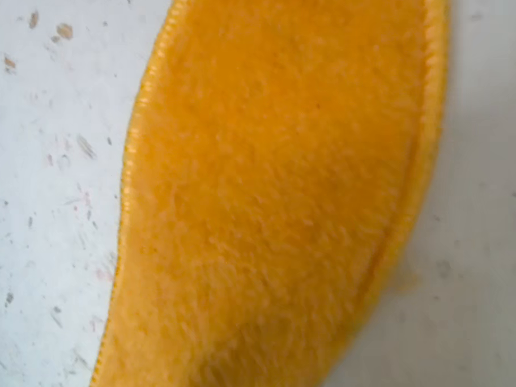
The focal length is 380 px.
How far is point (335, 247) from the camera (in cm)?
9.4
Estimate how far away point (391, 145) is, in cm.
8.9
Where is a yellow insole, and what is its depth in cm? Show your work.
Location: (283, 136)
Endpoints: (121, 217), (384, 281)
Apparent span = sqrt((384 - 121)^2 + (281 - 217)^2) = 271 px
True span: about 7.4 cm
Depth = focal length * true span / apparent span = 380 * 7.4 / 271 = 10.4 cm
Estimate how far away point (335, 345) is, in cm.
9.5
